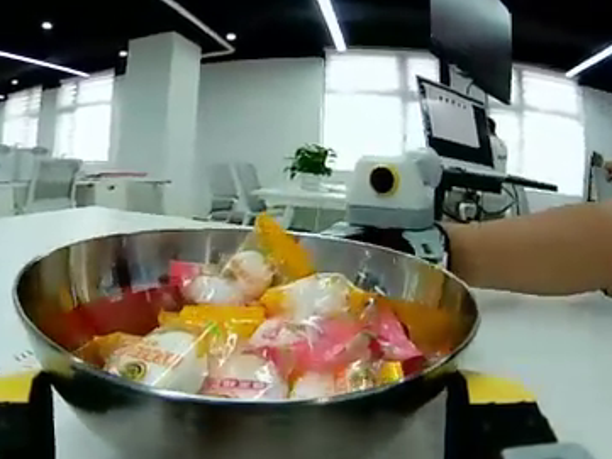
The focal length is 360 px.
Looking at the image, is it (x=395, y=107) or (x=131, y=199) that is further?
(x=395, y=107)

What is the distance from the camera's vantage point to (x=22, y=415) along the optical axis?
0.197ft

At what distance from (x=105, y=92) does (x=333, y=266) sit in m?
5.853

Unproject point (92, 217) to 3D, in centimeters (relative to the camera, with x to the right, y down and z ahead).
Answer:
(-50.0, -2.3, 73.5)

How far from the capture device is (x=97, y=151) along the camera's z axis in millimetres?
4782

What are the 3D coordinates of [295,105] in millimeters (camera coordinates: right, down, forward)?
(-112, -1711, 4768)

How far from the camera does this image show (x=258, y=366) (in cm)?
12.5

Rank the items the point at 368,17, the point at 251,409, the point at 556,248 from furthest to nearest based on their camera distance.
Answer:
the point at 368,17
the point at 556,248
the point at 251,409

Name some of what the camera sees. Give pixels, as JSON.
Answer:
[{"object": "steel bowl", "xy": [243, 400]}, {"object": "marshmallows", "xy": [265, 329]}]

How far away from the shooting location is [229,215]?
3.126 m

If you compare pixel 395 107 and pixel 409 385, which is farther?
pixel 395 107

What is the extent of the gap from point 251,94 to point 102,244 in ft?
16.727

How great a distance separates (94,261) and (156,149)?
13.259 ft

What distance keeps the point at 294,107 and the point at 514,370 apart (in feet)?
16.046

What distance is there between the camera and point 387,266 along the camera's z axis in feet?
0.730

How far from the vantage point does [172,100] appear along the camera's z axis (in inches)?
148.51

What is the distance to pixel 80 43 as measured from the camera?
3.774 m

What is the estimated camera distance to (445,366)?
0.287 ft
